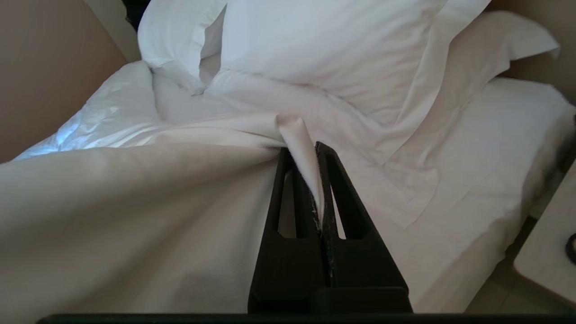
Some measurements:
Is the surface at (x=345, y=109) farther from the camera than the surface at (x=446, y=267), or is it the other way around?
the surface at (x=345, y=109)
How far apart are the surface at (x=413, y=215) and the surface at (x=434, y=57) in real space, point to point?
roughly 12.3 inches
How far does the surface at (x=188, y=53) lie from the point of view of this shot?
roughly 41.1 inches
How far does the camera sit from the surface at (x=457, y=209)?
roughly 20.3 inches
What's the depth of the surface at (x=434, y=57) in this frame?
roughly 22.5 inches
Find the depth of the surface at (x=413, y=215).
roughly 20.1 inches
